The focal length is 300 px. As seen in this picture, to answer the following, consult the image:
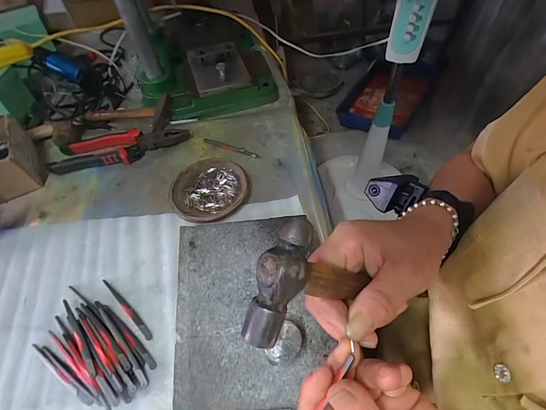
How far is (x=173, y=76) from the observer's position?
60.4 centimetres

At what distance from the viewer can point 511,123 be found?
0.284m

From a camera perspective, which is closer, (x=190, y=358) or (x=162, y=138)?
(x=190, y=358)

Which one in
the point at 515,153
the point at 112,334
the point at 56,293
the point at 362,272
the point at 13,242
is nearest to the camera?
the point at 362,272

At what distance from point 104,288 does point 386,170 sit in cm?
99.7

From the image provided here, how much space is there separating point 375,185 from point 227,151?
284 mm

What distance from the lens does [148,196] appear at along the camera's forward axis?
18.77 inches

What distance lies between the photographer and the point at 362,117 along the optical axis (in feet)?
4.313

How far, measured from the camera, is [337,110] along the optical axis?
1329 millimetres

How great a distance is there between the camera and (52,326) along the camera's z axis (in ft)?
1.180

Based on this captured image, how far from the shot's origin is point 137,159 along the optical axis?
51.3 centimetres

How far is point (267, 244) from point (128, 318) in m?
0.187

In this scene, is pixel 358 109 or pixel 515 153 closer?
pixel 515 153

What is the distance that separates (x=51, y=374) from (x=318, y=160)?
106.6 cm

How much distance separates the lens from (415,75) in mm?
1333

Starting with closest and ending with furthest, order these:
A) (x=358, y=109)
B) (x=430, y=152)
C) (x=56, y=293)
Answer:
(x=56, y=293)
(x=430, y=152)
(x=358, y=109)

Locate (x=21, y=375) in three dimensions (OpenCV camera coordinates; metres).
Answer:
(-0.275, 0.186, 0.334)

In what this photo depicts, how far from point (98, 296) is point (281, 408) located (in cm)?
26.0

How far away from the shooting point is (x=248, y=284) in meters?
0.320

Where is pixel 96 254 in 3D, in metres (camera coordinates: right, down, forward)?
(-0.240, 0.067, 0.413)

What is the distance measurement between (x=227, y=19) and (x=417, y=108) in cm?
83.9

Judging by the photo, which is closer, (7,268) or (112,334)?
(112,334)

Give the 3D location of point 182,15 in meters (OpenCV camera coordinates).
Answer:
(-0.214, -0.447, 0.719)
